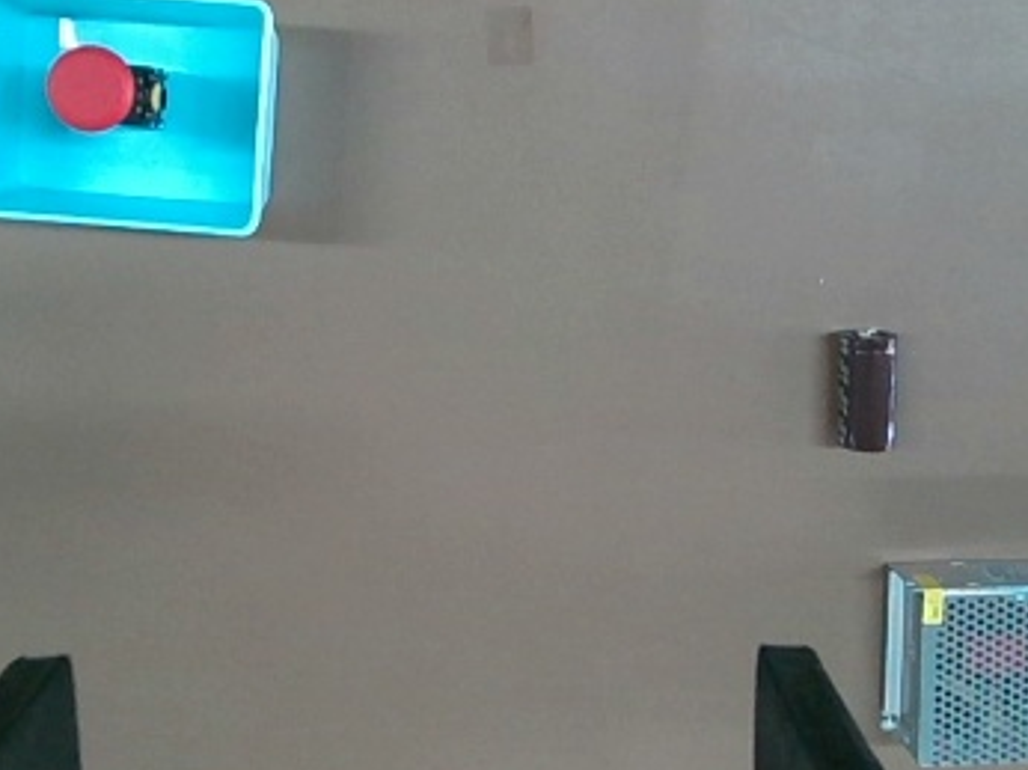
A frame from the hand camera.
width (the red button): 0.038m
